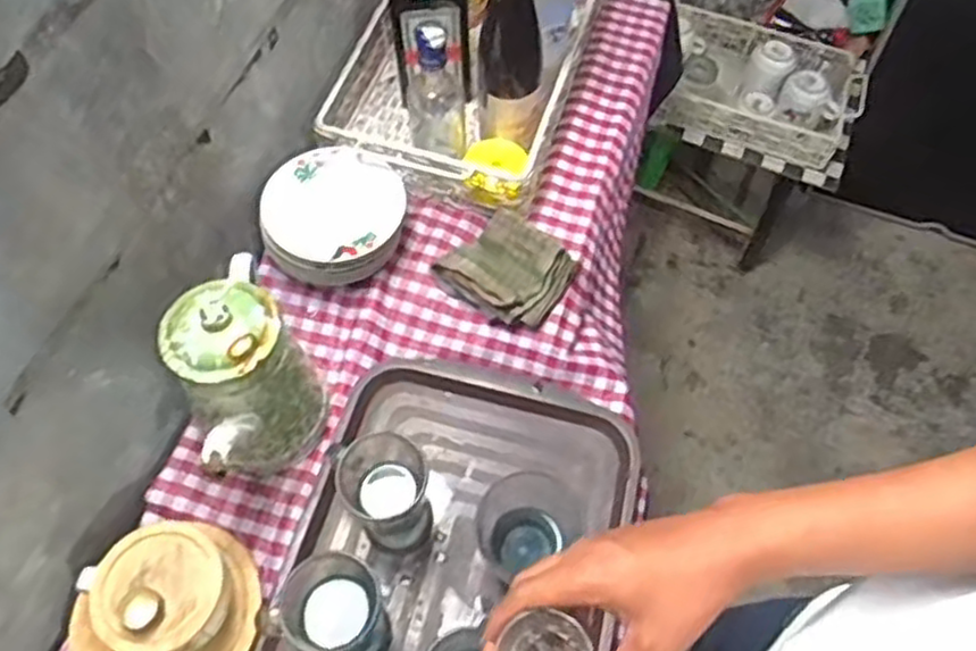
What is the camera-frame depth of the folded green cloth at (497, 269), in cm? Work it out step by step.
Edges: (438, 258), (542, 323)
Actual span across the line of sight ≈ 13.7 cm
Span in the image = √((542 - 438)² + (323 - 258)²) = 123 px
Focal length ≈ 800 px
Depth = focal length × actual span / span in the image = 800 × 13.7 / 123 = 89.1 cm
